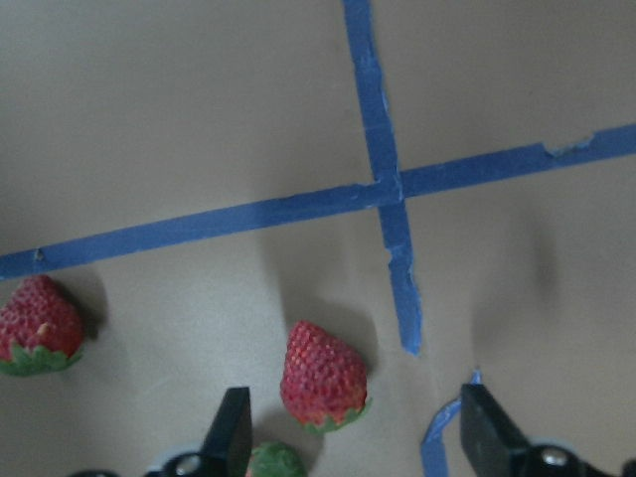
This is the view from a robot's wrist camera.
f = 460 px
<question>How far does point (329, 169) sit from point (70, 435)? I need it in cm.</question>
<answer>15.7</answer>
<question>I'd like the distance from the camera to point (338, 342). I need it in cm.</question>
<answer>16.4</answer>
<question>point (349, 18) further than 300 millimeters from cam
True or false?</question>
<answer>false</answer>
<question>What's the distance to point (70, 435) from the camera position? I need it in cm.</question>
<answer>19.6</answer>
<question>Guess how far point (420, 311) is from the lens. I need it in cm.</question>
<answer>17.1</answer>
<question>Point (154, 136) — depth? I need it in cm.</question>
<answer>16.7</answer>
